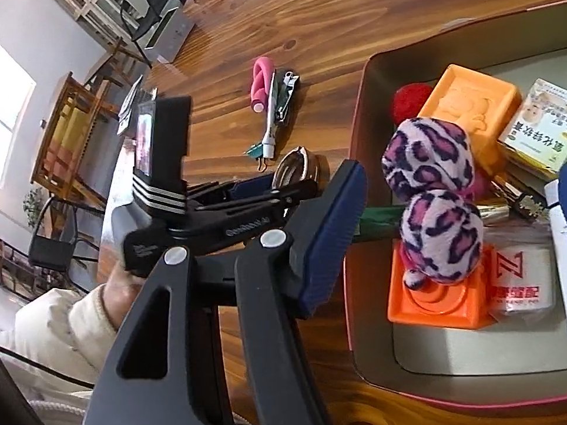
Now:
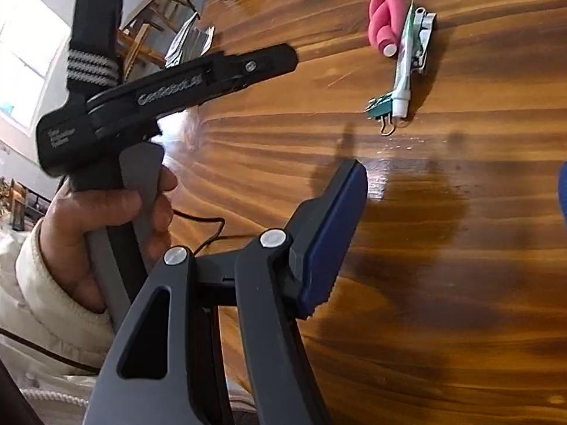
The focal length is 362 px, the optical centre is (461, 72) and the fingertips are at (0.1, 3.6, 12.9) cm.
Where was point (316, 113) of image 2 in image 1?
[221, 158]
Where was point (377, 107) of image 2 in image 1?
[253, 151]
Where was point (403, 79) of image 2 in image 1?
[268, 129]
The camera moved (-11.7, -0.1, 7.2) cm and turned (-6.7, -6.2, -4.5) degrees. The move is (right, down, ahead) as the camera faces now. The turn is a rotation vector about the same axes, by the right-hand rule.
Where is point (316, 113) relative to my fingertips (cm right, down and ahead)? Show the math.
Match in image 1: (221, 158)
Lens distortion: too large to triangulate
Depth ≈ 33.0 cm
Right of the camera ≈ -14.1 cm
Down from the camera ≈ 4.0 cm
From the fingertips = (right, down, depth) − fingertips = (-14.1, 4.0, 33.0) − (0.1, 3.6, 12.9) = (-14.2, 0.4, 20.1) cm
Is that point where the fingertips would close? no
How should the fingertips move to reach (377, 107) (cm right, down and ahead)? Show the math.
Match in image 1: (253, 151)
Lens distortion: too large to triangulate
Depth ≈ 29.3 cm
Right of the camera = (x − centre x) × depth ÷ focal length = (377 − 461) × 29.3 ÷ 362 = -6.8 cm
Down from the camera = (y − centre y) × depth ÷ focal length = (107 − 72) × 29.3 ÷ 362 = 2.8 cm
From the fingertips = (right, down, depth) − fingertips = (-6.8, 2.8, 29.3) − (0.1, 3.6, 12.9) = (-6.9, -0.8, 16.4) cm
Is that point where the fingertips would close? no
